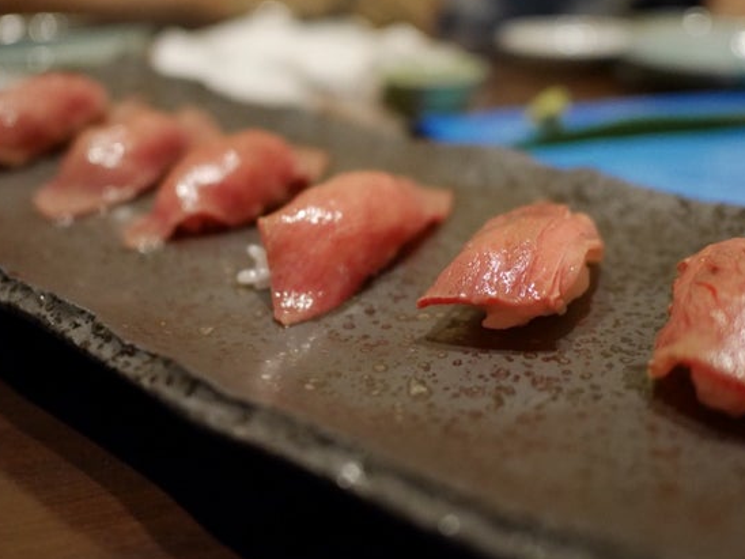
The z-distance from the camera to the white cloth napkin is 1.002 metres.
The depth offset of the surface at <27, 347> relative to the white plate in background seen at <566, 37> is -0.465 metres.
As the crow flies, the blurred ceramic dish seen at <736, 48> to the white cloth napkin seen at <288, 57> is 0.336 metres.
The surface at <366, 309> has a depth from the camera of 0.665 metres.
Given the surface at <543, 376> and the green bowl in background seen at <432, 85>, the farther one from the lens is the green bowl in background seen at <432, 85>.
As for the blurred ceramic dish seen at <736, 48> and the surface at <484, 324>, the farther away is the blurred ceramic dish seen at <736, 48>.
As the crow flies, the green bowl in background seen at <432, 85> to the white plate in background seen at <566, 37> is 0.225 metres.
